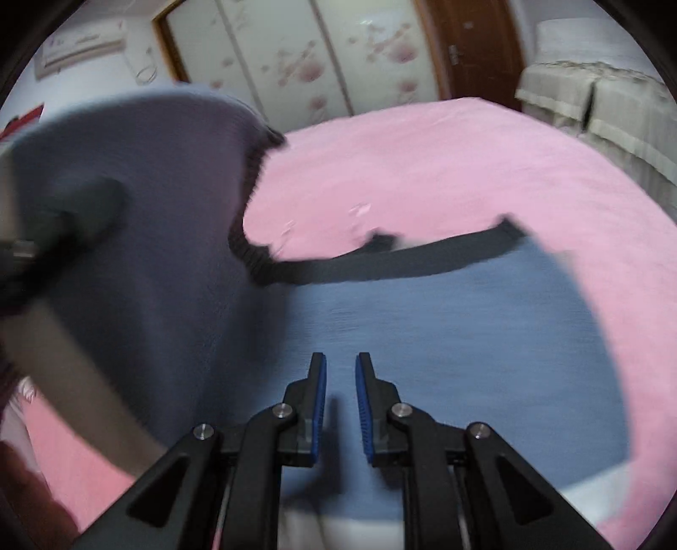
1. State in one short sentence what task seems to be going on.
A garment seems to be being folded on a bed.
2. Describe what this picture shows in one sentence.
A black gripper is held over a blue-grey piece of fabric with dark trim on a pink-covered bed, with a wardrobe with floral panels and a brown door in the background.
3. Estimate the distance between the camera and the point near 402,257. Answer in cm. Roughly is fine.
I'd estimate 21 cm.
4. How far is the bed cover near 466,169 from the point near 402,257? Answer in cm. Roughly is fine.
It comes to 25 cm.
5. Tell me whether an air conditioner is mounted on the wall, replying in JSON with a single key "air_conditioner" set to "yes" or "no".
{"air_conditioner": "yes"}
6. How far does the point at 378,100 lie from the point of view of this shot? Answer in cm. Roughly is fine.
Looks like 155 cm.
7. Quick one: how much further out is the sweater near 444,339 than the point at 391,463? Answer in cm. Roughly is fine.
About 8 cm.
